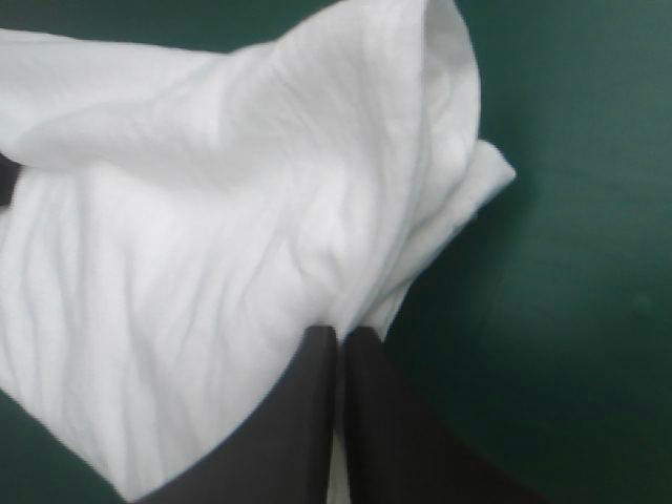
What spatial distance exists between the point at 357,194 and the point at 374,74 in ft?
0.10

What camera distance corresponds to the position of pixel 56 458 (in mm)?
230

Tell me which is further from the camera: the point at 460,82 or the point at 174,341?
the point at 174,341

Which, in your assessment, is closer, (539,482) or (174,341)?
(539,482)

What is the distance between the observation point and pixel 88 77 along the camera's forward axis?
19.7 cm

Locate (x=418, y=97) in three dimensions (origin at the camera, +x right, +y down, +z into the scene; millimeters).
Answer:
(18, -28, 110)

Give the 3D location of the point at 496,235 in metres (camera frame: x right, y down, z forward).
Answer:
(0.042, 0.002, 0.137)

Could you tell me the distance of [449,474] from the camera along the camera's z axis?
2.58 inches

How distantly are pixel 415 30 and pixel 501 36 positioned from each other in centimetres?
4.1

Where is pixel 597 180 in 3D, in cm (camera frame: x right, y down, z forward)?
(6.2, -1.1, 12.4)

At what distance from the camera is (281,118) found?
0.450ft

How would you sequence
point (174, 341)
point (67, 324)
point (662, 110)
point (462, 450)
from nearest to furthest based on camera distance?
point (462, 450) < point (662, 110) < point (174, 341) < point (67, 324)

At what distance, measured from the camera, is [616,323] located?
0.400 feet

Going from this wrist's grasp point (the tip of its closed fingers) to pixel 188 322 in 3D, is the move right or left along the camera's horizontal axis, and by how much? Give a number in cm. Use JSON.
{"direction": "left", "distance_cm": 4.6}

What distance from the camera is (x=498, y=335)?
0.446 feet

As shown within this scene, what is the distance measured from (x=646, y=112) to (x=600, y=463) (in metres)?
0.08

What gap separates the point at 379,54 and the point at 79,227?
14.5cm

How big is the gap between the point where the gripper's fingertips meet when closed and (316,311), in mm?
14

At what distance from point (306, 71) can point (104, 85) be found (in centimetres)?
10.5

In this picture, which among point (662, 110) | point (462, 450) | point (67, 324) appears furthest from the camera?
point (67, 324)

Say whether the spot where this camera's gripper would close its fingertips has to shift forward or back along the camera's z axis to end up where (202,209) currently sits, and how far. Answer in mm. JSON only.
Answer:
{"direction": "forward", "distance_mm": 47}

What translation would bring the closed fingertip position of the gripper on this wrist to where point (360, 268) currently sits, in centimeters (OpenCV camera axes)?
(0.5, -2.3, -0.1)

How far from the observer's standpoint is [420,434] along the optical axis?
3.01 inches

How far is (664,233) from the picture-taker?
117 mm

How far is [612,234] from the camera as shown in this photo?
0.402 feet

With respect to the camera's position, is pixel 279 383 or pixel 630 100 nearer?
pixel 279 383

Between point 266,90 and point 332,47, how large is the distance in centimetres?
2.6
